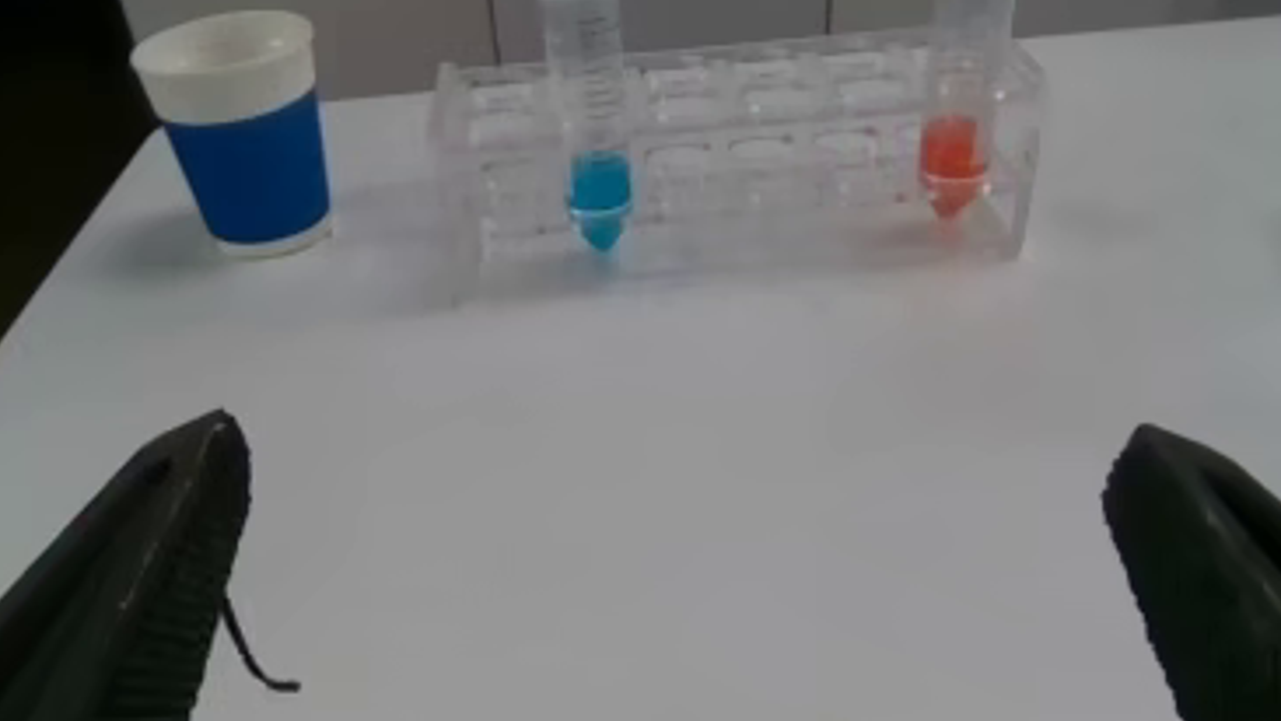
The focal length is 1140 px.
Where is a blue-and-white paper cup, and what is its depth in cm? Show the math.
Location: (267, 190)
Edge pixels: (218, 14), (244, 254)
Size in pixels = sqrt((244 - 218)^2 + (254 - 14)^2) = 241 px
Real size ≈ 10.7 cm
Distance = focal length * real size / size in pixels = 1140 * 10.7 / 241 = 50.6 cm
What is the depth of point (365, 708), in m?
0.317
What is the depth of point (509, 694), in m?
0.316
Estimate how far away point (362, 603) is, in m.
0.347
